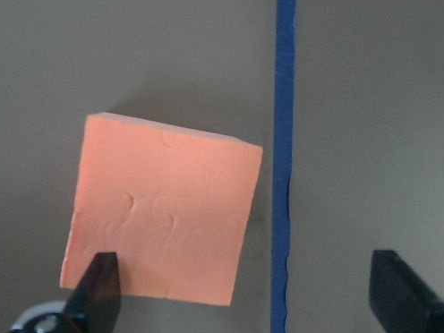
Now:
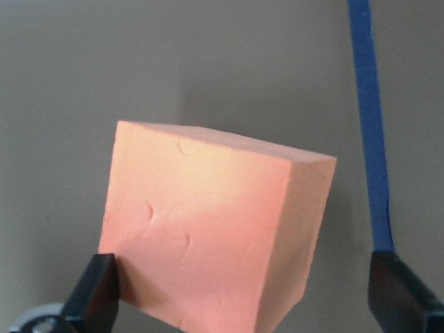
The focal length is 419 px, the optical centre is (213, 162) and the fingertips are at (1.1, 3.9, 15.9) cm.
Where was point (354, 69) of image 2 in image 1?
[275, 54]
